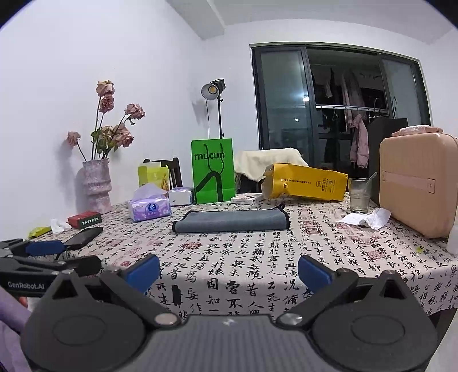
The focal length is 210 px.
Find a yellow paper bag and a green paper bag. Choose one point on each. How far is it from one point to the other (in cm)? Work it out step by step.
Yellow paper bag: at (291, 180), depth ~ 73.6 cm
Green paper bag: at (212, 155), depth ~ 88.4 cm
Offset in the image plane ~ 32.0 cm
Depth offset = 88.4 - 73.6 = 14.8 cm
Distance = sqrt(offset in the image plane**2 + depth offset**2) = sqrt(32.0**2 + 14.8**2) = 35.3 cm
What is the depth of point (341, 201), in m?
0.768
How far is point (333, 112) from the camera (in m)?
2.891
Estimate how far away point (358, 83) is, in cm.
276.1
